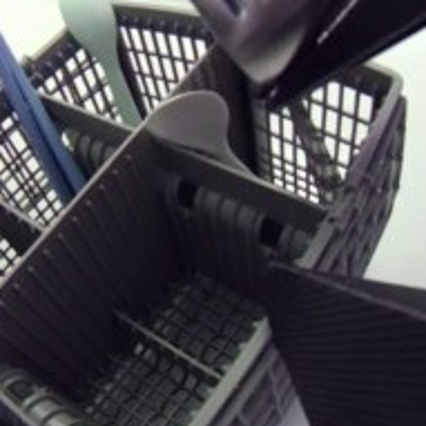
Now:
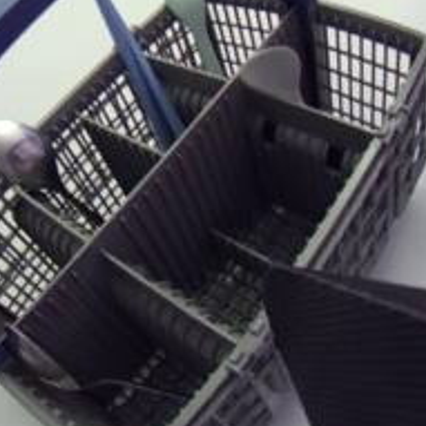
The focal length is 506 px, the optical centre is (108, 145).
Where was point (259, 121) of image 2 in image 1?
[175, 182]
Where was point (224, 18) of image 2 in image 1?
[140, 46]
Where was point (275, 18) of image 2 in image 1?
[201, 48]
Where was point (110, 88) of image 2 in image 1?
out of view
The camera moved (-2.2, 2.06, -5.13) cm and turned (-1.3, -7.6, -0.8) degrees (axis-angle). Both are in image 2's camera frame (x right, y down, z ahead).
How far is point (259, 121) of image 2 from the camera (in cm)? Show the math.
Match in image 1: (175, 182)
Lens distortion: too large to triangulate
Estimated depth: about 24.1 cm
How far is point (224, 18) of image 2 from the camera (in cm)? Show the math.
Match in image 1: (140, 46)
Lens distortion: too large to triangulate
Estimated depth: about 28.7 cm
